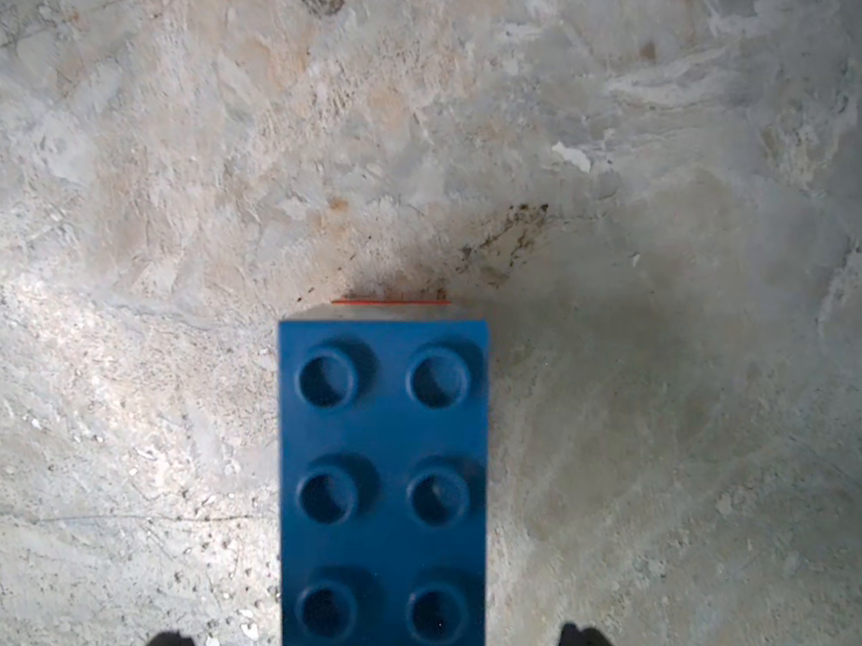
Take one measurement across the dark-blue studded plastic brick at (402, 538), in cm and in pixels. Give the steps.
Actual size ≈ 3.3 cm
Endpoints: (281, 538), (485, 538)
Apparent size = 485 - 281 = 204 px
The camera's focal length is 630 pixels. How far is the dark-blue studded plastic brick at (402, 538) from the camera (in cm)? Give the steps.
Depth = focal length × actual size / apparent size = 630 × 3.3 / 204 = 10.2 cm
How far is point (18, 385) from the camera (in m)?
0.183
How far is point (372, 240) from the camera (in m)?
0.174
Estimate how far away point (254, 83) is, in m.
0.172
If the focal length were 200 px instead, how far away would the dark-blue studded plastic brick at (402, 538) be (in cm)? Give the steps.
Depth = focal length × actual size / apparent size = 200 × 3.3 / 204 = 3.2 cm
